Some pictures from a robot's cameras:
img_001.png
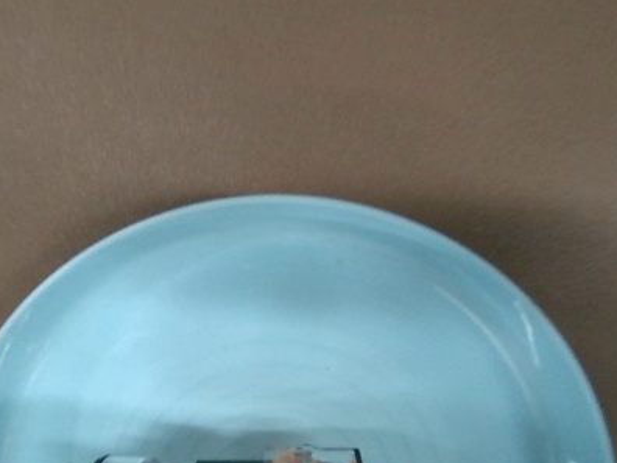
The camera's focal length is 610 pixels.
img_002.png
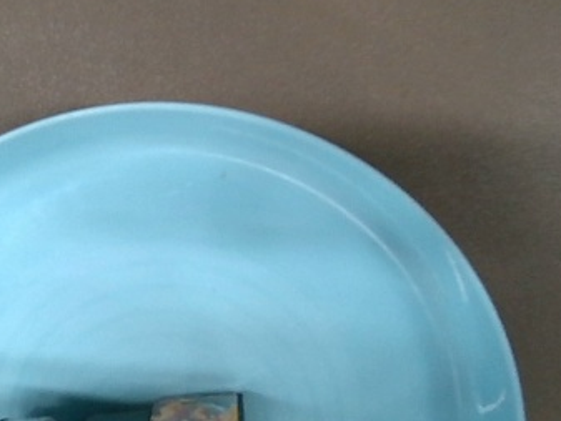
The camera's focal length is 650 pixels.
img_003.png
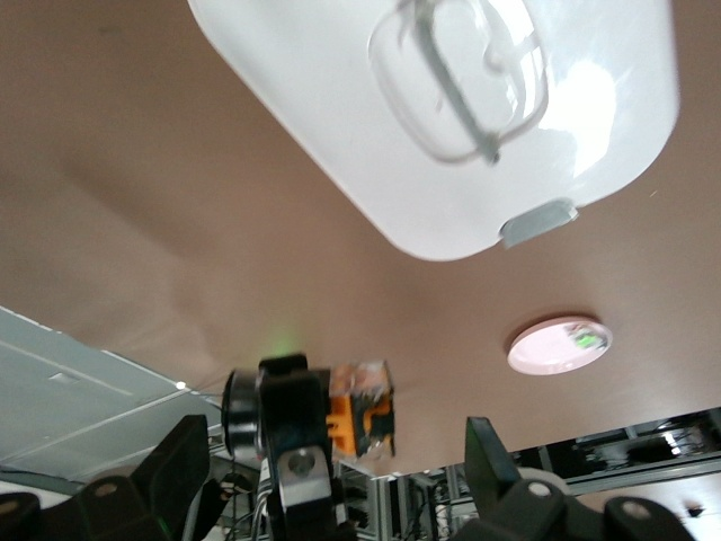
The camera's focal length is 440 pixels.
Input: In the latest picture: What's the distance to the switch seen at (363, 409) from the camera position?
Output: 14.5 cm
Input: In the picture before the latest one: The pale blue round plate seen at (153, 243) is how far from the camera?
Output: 16.9 cm
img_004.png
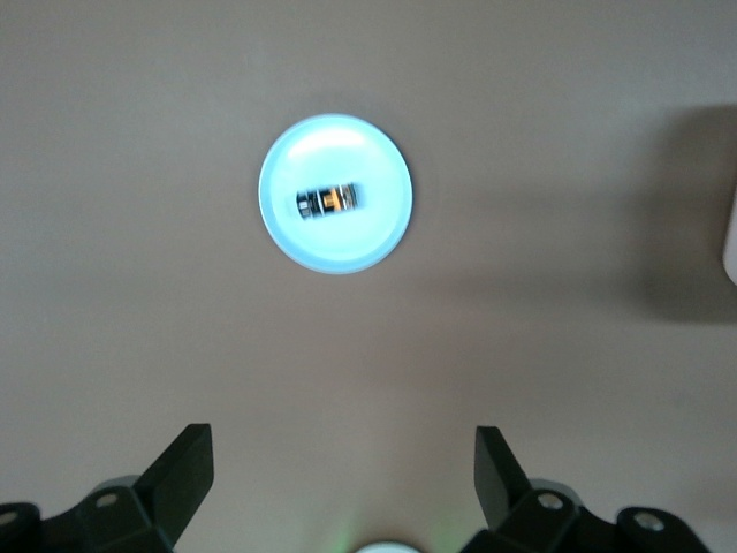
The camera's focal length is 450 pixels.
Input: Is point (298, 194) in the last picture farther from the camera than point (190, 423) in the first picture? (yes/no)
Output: Yes
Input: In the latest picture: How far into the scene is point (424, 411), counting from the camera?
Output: 62.5 cm
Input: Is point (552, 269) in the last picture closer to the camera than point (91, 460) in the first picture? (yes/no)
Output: No
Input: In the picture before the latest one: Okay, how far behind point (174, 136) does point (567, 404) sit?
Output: 55.1 cm
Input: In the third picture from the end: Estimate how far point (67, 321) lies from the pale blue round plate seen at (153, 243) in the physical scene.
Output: 3.3 cm
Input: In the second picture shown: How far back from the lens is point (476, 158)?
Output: 18.0 cm
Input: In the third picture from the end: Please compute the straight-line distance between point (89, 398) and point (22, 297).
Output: 3.4 cm
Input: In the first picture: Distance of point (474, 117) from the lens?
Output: 17.6 cm
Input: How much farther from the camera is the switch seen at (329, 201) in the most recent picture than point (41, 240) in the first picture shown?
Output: 34.8 cm
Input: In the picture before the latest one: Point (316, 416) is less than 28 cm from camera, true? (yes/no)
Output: Yes
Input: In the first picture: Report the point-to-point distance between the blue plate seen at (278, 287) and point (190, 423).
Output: 4.8 cm
